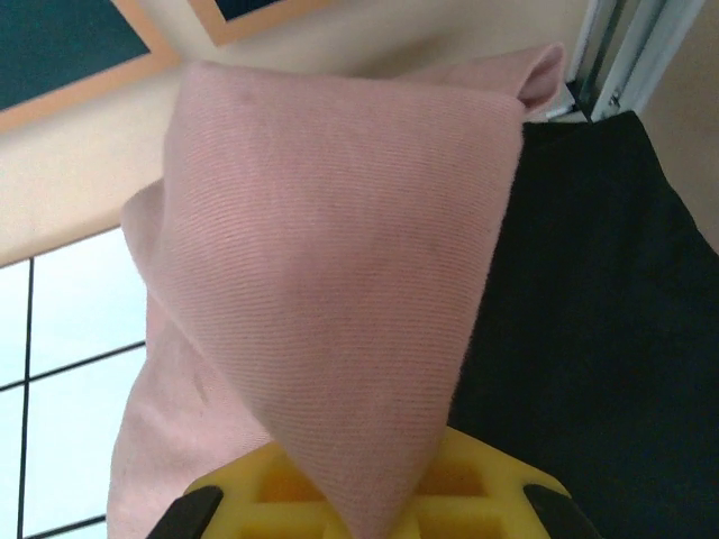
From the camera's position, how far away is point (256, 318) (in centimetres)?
6.4

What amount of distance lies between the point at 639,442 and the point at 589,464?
2.4 cm

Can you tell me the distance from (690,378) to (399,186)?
0.661 ft

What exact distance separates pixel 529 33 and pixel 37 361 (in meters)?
0.401

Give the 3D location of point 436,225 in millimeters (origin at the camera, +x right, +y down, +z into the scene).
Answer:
(11, -7, 66)

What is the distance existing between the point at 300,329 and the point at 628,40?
0.315m

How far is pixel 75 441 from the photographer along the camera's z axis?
28.3 cm

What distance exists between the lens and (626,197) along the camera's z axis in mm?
228

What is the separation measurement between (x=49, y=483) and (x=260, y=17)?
1.000 ft

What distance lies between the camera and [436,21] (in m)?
0.256

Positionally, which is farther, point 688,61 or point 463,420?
point 688,61

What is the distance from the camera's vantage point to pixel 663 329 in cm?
20.5

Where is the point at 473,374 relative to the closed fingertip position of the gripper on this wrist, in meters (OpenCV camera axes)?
(0.053, 0.014, 0.119)

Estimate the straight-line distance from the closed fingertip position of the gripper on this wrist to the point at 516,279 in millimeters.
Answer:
156

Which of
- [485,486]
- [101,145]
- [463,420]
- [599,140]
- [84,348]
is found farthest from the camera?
[84,348]

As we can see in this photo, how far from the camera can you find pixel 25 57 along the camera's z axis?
0.214m

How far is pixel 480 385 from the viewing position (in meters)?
0.210

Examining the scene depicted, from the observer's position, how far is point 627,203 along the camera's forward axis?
0.744ft

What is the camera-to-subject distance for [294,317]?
0.062 meters

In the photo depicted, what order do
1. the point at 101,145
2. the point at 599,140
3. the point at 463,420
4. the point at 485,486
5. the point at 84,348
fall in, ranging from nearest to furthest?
the point at 485,486
the point at 463,420
the point at 599,140
the point at 101,145
the point at 84,348

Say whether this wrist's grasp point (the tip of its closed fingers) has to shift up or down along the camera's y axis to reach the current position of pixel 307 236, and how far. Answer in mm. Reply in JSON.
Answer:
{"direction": "up", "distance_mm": 40}

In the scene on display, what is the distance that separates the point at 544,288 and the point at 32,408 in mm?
334

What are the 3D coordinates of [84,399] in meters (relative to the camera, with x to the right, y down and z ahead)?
(-0.182, 0.083, 0.292)

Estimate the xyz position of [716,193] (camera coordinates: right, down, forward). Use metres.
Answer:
(0.207, -0.047, 0.254)

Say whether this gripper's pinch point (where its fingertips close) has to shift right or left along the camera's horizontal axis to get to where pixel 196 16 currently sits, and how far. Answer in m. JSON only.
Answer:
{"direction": "left", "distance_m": 0.083}

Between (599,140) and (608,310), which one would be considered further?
(599,140)
